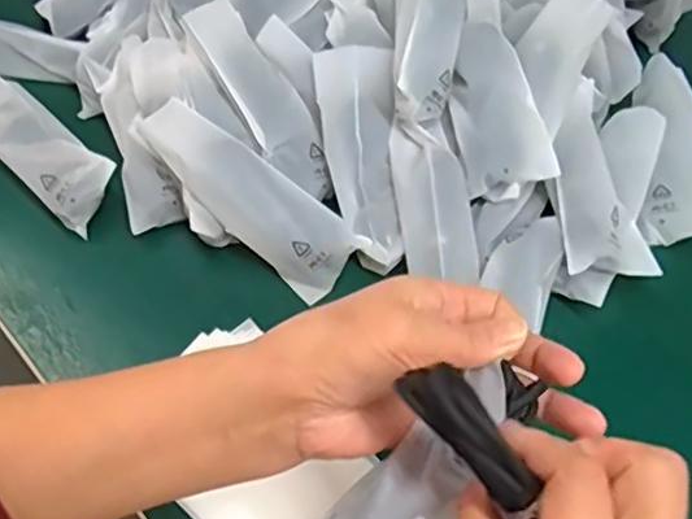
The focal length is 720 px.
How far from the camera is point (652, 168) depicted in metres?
0.499

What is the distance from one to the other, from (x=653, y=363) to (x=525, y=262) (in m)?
0.117

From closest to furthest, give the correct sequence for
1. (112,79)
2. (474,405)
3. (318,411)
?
(474,405), (318,411), (112,79)

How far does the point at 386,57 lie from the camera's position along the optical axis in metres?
0.475

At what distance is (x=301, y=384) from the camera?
282mm

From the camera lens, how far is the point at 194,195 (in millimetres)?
451

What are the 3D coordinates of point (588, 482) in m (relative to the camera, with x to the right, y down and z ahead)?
(0.079, 0.073, 0.246)

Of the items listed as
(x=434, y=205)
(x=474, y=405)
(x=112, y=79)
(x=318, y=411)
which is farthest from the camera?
(x=112, y=79)

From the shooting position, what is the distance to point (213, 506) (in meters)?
0.384

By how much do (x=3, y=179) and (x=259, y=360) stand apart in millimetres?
312

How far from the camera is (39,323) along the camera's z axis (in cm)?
44.5

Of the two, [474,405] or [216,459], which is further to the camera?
[216,459]

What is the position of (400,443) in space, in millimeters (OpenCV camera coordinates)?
(23, 78, 312)

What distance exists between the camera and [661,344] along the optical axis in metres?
0.495

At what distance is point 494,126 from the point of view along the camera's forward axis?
0.467 m

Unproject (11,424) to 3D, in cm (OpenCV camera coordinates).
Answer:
(-14.2, 7.0, 29.9)

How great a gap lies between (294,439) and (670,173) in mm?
348

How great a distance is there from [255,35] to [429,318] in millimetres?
280

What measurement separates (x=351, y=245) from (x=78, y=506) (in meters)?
0.223

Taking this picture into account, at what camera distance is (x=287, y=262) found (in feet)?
1.498

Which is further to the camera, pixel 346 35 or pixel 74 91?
pixel 74 91

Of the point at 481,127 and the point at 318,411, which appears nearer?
the point at 318,411

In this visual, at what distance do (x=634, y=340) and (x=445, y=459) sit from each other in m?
0.253
